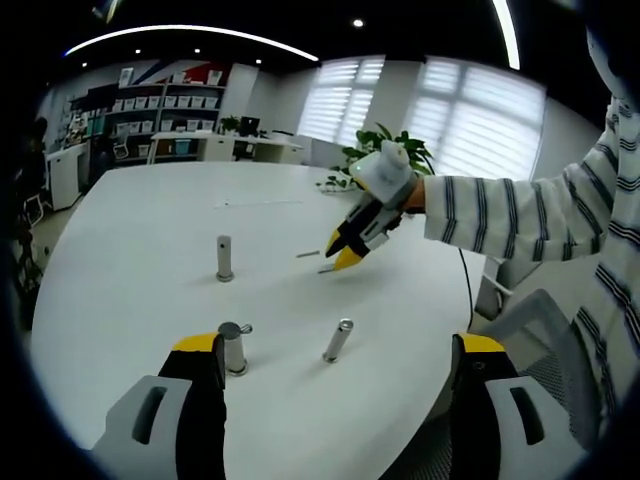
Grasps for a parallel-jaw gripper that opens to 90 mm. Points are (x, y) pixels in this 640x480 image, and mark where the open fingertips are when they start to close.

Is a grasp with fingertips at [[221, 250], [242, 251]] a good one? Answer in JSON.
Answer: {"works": false, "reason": "slips"}

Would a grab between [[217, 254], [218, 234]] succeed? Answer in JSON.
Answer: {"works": false, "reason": "finger_hits_object"}

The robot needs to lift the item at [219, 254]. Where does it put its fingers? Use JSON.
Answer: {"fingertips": [[206, 257], [241, 259]]}

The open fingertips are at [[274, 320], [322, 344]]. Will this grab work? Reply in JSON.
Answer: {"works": false, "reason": "finger_hits_object"}

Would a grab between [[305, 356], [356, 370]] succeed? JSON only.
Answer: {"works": false, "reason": "misses"}

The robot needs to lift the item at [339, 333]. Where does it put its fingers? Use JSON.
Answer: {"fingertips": [[324, 340], [350, 342]]}

